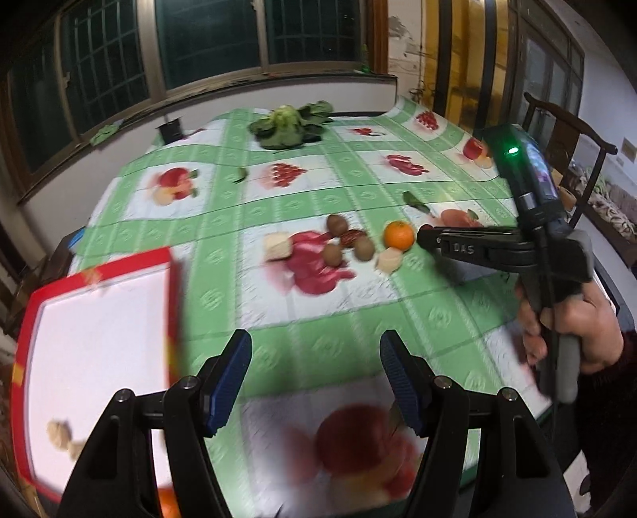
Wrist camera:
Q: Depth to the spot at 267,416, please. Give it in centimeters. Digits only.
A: 14.5
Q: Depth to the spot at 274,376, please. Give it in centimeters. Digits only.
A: 16.5
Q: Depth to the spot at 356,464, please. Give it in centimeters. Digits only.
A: 12.0
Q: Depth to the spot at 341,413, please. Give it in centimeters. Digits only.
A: 14.6
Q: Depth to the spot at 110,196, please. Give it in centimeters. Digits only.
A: 30.3
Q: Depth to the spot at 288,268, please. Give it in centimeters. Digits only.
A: 23.5
